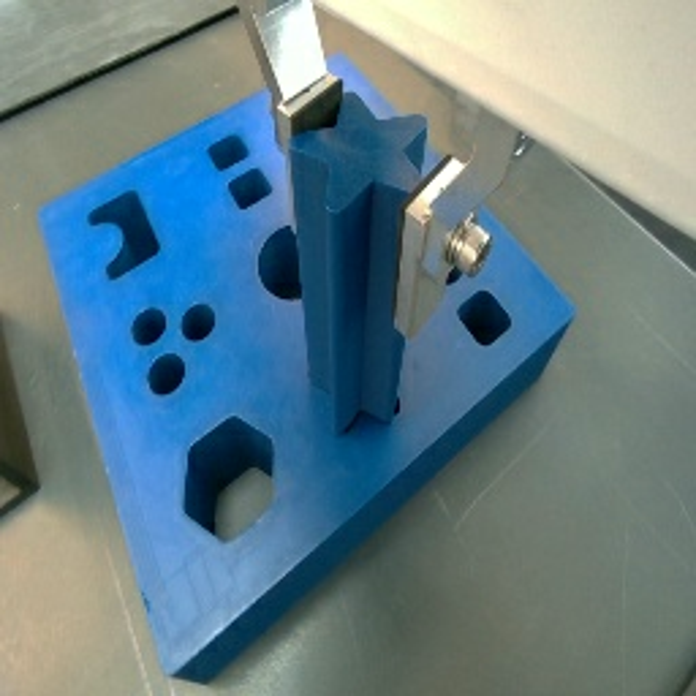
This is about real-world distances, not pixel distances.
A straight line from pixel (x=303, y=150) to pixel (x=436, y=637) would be 7.1 inches long.
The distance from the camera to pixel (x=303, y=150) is 4.8 inches.
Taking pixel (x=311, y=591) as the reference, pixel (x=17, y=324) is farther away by 2.9 inches.
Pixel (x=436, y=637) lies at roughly 8.1 inches from the camera.
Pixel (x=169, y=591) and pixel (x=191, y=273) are 5.0 inches apart.
